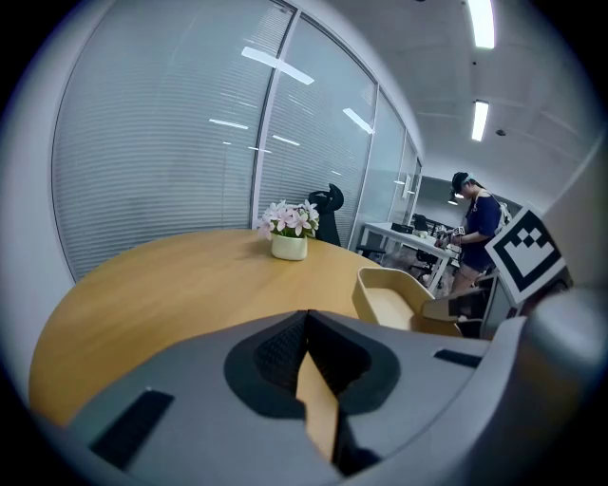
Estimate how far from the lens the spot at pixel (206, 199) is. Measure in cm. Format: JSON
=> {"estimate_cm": 58.2}
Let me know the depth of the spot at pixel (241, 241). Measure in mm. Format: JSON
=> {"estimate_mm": 545}
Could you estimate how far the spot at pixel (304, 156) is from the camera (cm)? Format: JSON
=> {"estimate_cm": 81.2}
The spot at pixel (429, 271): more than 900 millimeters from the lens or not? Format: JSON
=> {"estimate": true}
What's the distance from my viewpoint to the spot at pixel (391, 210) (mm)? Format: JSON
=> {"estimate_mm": 2105}
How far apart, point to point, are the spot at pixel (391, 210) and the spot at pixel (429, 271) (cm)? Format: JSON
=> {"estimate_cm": 125.8}
